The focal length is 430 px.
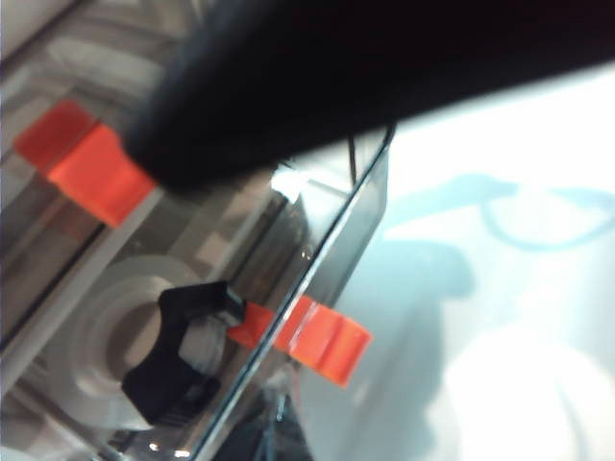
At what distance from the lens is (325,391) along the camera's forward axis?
7.09 inches

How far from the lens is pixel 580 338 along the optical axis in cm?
17.7

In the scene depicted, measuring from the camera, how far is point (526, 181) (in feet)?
0.712

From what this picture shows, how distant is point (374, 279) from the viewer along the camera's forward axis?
202 millimetres

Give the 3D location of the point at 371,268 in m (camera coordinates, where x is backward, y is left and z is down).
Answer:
(-0.205, -0.026, 0.017)

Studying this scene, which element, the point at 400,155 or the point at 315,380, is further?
the point at 400,155

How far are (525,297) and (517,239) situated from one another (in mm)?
28

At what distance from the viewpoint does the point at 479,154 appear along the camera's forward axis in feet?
0.750

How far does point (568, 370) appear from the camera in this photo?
17.2cm

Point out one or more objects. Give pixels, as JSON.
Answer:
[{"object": "transparent tape", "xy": [88, 348]}]

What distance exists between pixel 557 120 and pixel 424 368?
15.2 centimetres

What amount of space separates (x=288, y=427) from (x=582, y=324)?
15.1 cm

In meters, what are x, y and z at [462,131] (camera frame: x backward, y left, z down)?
(-0.238, -0.080, -0.055)

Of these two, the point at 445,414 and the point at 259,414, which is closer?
the point at 259,414

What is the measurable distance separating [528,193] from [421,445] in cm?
12.7

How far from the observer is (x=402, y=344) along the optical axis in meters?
0.186

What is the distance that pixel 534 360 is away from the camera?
0.175 metres

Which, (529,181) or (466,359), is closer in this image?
(466,359)
